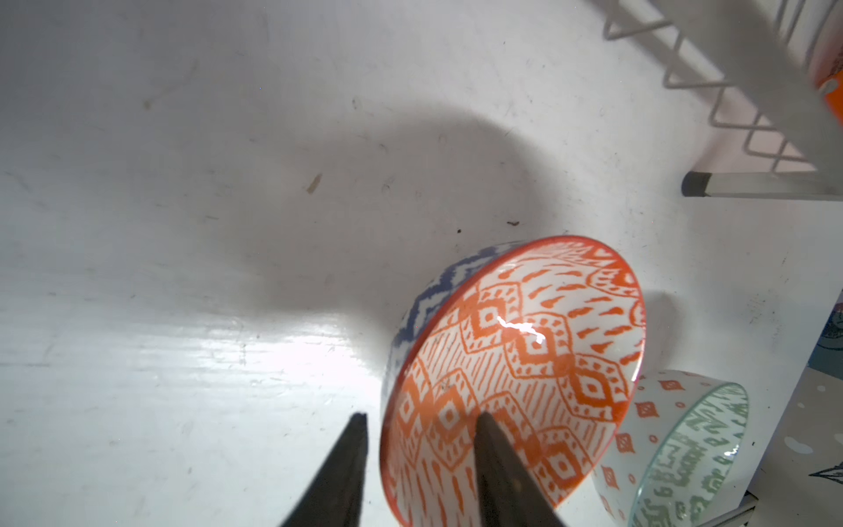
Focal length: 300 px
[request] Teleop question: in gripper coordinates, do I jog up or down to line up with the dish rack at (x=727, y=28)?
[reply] Move up.
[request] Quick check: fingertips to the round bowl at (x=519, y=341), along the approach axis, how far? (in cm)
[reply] I'd say 5.9 centimetres.
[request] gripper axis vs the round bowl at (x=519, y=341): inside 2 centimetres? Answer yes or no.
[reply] No.
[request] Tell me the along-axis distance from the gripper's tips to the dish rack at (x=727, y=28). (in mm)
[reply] About 15 millimetres.
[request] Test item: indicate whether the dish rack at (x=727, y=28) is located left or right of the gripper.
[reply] I'm going with right.
